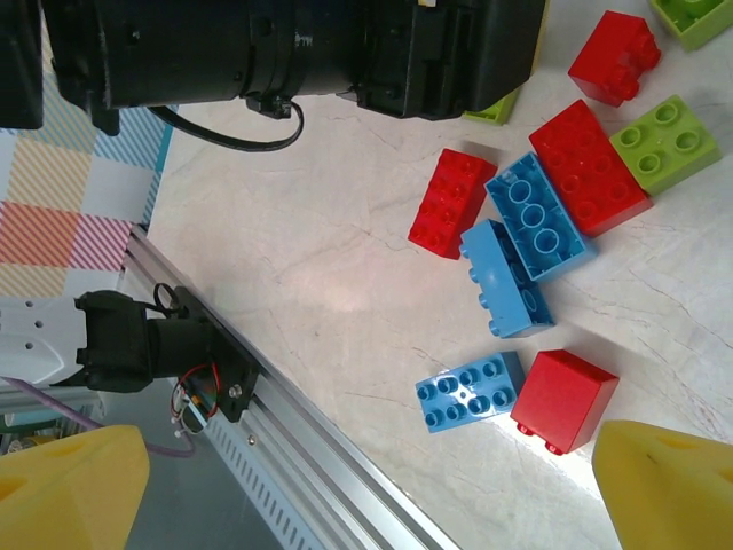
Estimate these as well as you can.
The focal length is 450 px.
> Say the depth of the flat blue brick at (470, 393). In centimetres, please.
25.9 centimetres.
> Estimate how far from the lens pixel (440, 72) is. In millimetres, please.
188 millimetres.
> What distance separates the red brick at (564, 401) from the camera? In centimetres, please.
21.1 centimetres.
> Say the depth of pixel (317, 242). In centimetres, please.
39.3 centimetres.
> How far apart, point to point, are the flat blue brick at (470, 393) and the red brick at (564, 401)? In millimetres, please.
59 millimetres.
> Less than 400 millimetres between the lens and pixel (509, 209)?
Yes.
